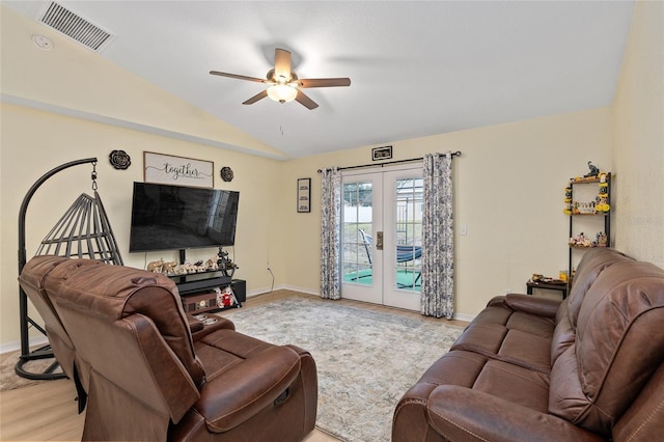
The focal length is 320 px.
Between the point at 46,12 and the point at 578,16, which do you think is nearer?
the point at 578,16

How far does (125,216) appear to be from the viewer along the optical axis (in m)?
4.04

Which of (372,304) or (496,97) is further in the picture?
(372,304)

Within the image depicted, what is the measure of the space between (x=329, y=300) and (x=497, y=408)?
4220 mm

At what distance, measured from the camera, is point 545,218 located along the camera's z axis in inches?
141

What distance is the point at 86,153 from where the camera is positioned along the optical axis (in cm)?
372

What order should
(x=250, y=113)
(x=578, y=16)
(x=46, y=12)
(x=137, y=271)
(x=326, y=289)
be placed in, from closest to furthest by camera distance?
(x=137, y=271), (x=578, y=16), (x=46, y=12), (x=250, y=113), (x=326, y=289)

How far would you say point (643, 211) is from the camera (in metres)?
1.82

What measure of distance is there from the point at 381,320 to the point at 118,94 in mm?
4228

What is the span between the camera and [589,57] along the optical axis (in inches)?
104

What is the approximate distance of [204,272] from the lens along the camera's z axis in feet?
15.3

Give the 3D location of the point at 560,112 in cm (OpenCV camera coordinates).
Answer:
(252, -119, 347)

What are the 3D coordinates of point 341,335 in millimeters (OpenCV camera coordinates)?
(110, 1280, 3520)

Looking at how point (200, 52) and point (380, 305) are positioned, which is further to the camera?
point (380, 305)

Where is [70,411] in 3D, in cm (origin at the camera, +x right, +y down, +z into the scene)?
(-178, 129, 214)

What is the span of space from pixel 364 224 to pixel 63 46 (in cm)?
423

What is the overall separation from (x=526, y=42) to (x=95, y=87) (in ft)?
14.3

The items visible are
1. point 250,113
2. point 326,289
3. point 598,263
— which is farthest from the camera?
point 326,289

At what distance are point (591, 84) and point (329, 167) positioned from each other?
11.4ft

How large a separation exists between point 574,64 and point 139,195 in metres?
4.75

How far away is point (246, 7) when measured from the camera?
257 centimetres

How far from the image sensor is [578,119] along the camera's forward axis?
11.2 ft

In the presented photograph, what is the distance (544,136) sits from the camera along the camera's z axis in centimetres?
359
